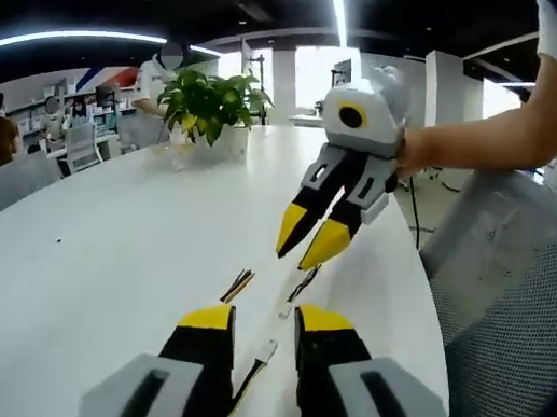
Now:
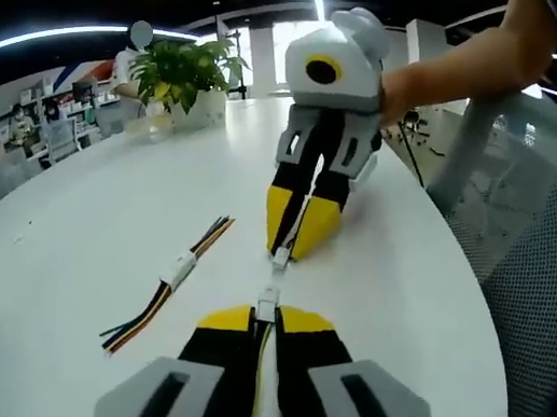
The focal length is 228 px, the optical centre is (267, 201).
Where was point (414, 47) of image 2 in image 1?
[432, 80]
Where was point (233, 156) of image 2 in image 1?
[253, 201]
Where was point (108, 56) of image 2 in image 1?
[132, 63]
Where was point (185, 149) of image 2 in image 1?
[208, 185]
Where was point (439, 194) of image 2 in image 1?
[428, 256]
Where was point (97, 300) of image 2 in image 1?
[140, 328]
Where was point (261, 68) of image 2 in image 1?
[281, 91]
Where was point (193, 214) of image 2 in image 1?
[219, 262]
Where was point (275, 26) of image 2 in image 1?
[298, 49]
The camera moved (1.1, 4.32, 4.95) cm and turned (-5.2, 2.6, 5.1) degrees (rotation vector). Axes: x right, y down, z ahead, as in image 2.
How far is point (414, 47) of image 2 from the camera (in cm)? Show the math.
In image 1: (432, 80)
Lens distortion: too large to triangulate
Estimated depth ≈ 334.8 cm
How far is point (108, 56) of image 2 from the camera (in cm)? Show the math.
In image 1: (132, 63)
Lens distortion: too large to triangulate
Estimated depth ≈ 395.7 cm
